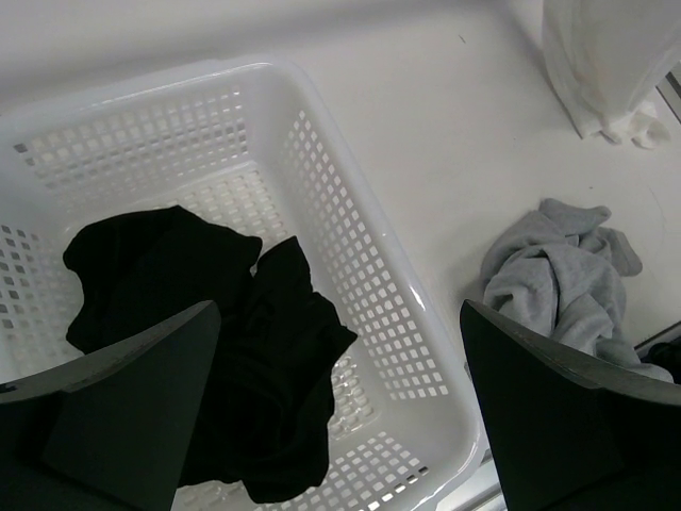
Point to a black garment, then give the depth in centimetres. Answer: (261, 362), 28.2 centimeters
